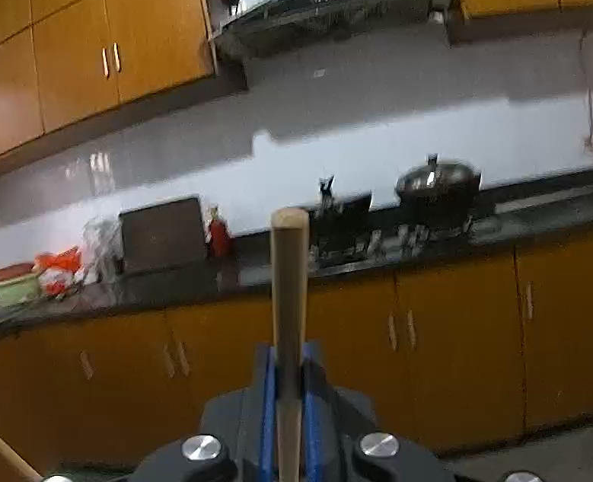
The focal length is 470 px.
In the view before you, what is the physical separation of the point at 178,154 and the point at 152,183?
19.0 cm

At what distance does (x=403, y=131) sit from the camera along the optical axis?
185.3 cm

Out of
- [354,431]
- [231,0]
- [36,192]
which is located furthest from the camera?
[36,192]

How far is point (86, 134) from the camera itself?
6.451 feet

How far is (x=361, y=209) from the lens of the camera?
1611 millimetres

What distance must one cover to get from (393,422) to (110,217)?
1532 mm

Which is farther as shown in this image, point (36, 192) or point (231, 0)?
point (36, 192)

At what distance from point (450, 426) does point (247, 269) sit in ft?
2.98

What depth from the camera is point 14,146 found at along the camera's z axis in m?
1.79

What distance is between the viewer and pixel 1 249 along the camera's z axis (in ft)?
7.62

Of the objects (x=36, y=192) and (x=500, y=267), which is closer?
(x=500, y=267)

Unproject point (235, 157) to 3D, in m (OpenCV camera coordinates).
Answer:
(-0.263, -0.363, 1.999)

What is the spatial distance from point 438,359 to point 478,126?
3.231 feet

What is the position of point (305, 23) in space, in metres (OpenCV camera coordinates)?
(0.036, -0.792, 1.576)

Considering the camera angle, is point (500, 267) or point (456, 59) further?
point (456, 59)

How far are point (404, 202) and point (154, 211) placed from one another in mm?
1111

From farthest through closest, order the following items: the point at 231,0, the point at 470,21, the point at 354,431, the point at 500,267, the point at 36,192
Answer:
the point at 36,192 > the point at 231,0 > the point at 470,21 > the point at 500,267 > the point at 354,431

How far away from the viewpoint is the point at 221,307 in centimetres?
148.6

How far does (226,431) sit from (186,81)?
1.69 m

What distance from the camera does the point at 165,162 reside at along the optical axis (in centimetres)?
206.3

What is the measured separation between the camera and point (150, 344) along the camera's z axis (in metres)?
1.56

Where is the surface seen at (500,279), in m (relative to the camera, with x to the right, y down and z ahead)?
(0.619, 0.115, 1.323)

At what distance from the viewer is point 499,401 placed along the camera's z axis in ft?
4.54
